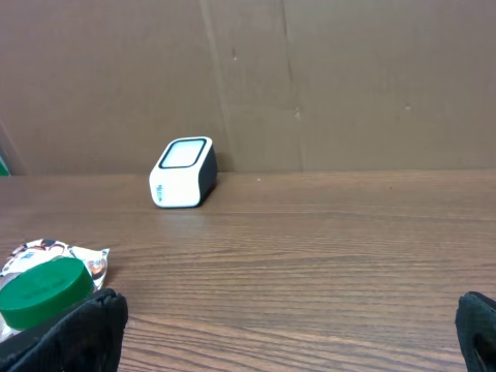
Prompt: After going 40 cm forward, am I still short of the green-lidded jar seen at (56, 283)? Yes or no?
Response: No

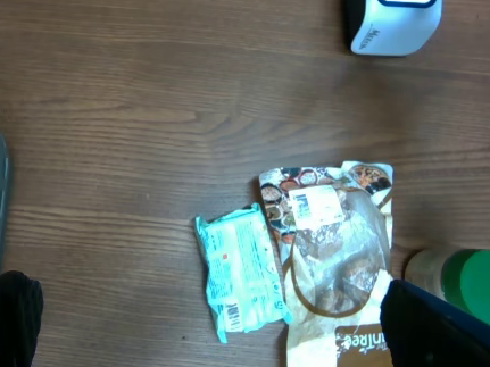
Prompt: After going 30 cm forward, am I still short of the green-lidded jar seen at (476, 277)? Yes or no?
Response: No

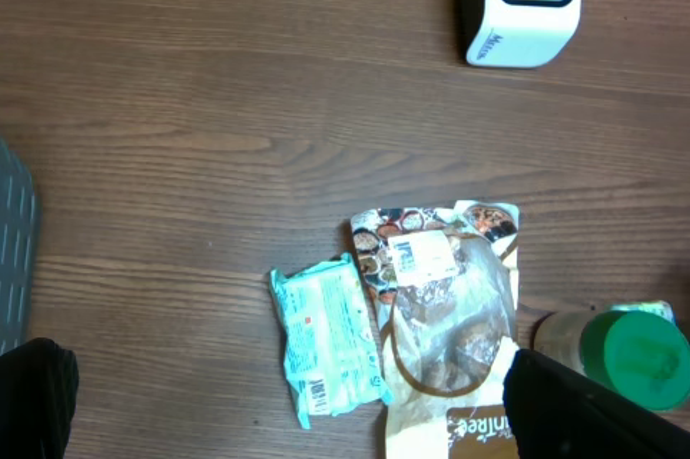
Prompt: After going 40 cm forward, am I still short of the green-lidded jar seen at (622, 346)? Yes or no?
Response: No

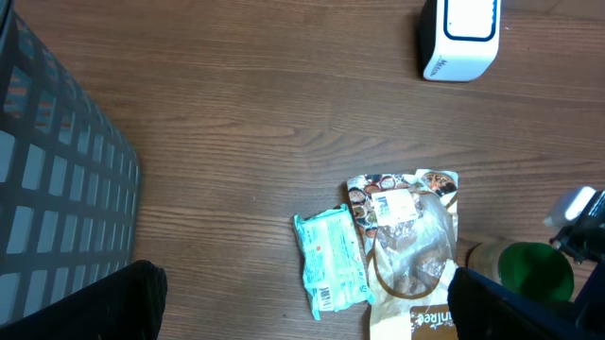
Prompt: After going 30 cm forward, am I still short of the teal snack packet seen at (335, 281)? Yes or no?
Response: No

